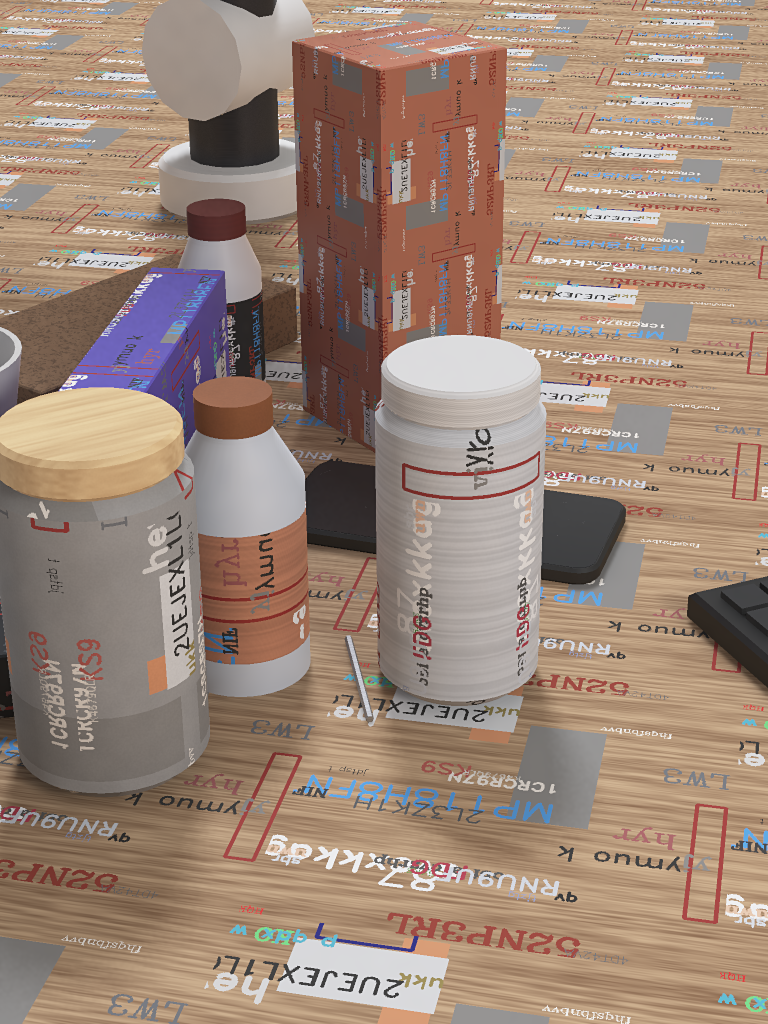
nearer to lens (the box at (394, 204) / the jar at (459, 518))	the jar
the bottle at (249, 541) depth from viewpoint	69cm
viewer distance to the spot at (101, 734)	64cm
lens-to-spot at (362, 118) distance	85cm
